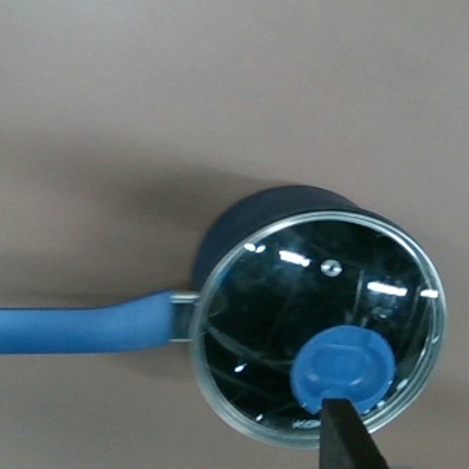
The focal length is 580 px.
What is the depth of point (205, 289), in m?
0.364
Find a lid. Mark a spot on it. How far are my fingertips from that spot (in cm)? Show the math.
Where the fingertips would meet: pixel (152, 409), depth ≈ 16.4 cm
Lid: pixel (324, 306), depth ≈ 36.5 cm
Ahead = object depth - fingertip depth = 36.5 - 16.4 = 20.1 cm
Right of the fingertips ≈ 9.7 cm
Down from the fingertips ≈ 1.1 cm
Straight-line distance = √(ahead² + right² + down²) = √(20.1² + 9.7² + 1.1²) = 22.3 cm
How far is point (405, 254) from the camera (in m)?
0.364
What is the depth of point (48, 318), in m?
0.351
